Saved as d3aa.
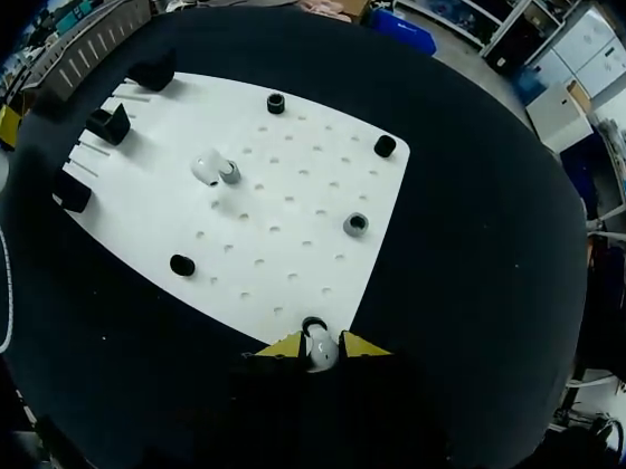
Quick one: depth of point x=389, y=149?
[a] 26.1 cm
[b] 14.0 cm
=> [b] 14.0 cm
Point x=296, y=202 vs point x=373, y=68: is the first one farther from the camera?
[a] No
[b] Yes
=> [a] No
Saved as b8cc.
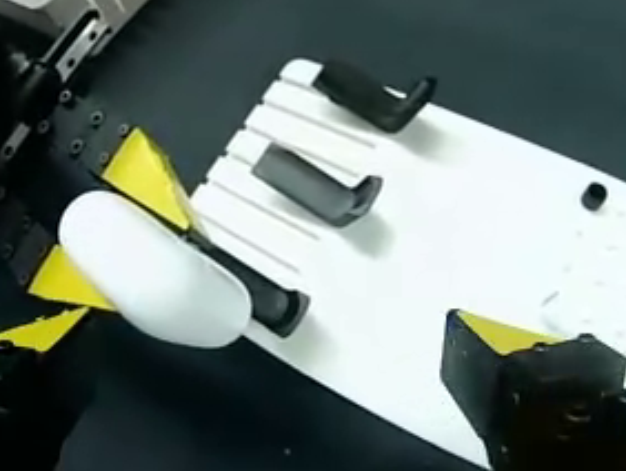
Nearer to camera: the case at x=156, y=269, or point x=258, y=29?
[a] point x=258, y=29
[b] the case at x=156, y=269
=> [b] the case at x=156, y=269
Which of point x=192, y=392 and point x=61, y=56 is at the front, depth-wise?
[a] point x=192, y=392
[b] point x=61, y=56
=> [b] point x=61, y=56
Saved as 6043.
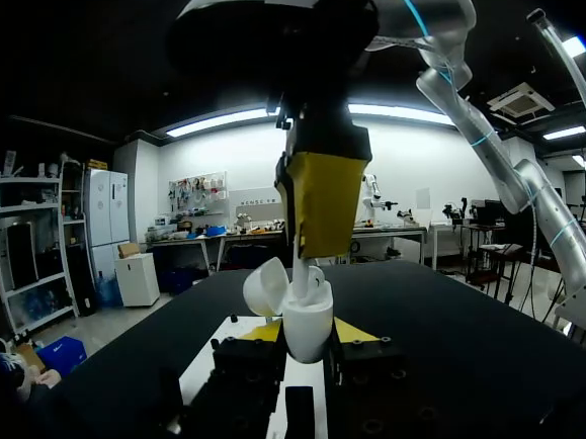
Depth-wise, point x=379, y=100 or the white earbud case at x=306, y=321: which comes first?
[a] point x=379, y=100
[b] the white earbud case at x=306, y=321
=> [b] the white earbud case at x=306, y=321
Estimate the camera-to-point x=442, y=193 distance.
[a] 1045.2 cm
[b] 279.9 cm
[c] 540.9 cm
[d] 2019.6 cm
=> [b] 279.9 cm
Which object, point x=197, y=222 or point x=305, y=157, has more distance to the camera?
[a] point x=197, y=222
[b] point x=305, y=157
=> [a] point x=197, y=222
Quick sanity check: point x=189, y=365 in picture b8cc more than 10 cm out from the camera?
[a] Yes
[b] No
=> [a] Yes
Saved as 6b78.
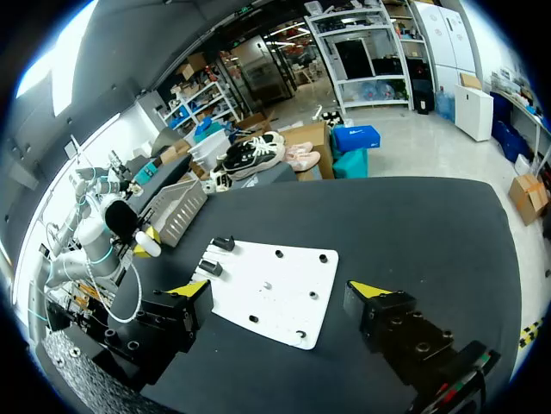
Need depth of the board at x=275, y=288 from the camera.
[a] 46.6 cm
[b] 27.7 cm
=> [b] 27.7 cm
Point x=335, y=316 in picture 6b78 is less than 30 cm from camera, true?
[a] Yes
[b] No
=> [a] Yes
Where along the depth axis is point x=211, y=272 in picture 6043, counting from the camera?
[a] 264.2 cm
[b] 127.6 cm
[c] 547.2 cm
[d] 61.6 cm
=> [a] 264.2 cm
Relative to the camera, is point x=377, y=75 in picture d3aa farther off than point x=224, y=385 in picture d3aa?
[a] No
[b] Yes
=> [b] Yes
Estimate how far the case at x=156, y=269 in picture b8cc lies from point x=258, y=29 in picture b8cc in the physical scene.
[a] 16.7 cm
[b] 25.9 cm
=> [b] 25.9 cm
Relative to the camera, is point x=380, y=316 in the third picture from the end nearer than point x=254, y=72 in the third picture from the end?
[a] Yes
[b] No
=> [a] Yes
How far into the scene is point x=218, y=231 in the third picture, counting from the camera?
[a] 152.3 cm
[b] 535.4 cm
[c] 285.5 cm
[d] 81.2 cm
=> [c] 285.5 cm
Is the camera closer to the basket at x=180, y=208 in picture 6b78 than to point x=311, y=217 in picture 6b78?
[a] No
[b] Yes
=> [a] No
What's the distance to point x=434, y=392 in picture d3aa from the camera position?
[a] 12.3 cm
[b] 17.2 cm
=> [a] 12.3 cm
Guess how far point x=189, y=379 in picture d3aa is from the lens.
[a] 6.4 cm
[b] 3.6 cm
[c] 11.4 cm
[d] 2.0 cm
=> [c] 11.4 cm
